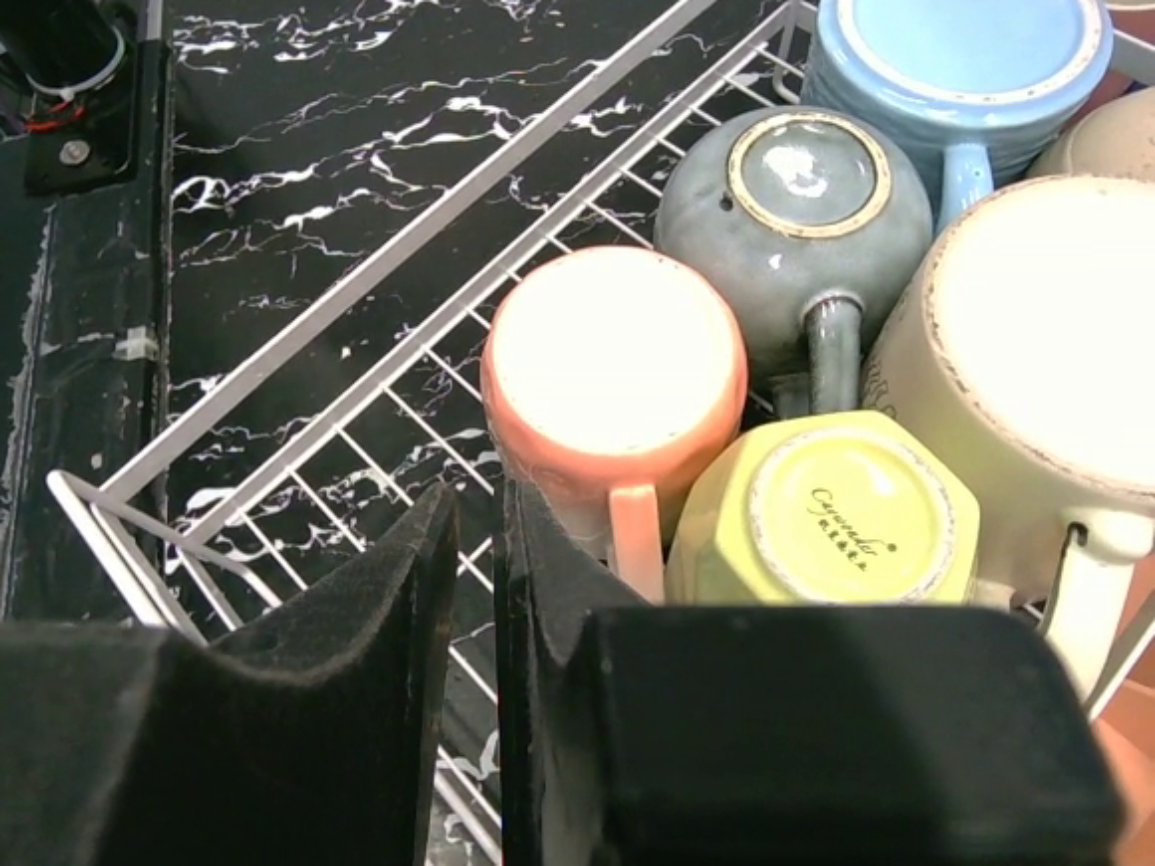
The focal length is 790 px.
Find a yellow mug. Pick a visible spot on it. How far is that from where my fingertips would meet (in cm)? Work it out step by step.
Where the fingertips would meet: pixel (476, 495), depth: about 14.9 cm
Yellow mug: pixel (829, 508), depth: about 18.7 cm
Forward = object depth - fingertip depth = 18.7 - 14.9 = 3.8 cm
Right of the fingertips: about 8.2 cm
Down from the fingertips: about 0.7 cm
Straight-line distance = sqrt(forward^2 + right^2 + down^2) = sqrt(3.8^2 + 8.2^2 + 0.7^2) = 9.1 cm
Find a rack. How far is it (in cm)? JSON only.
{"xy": [231, 564], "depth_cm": 35.6}
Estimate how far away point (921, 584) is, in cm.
17.6
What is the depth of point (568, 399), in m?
0.230
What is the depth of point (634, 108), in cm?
45.6
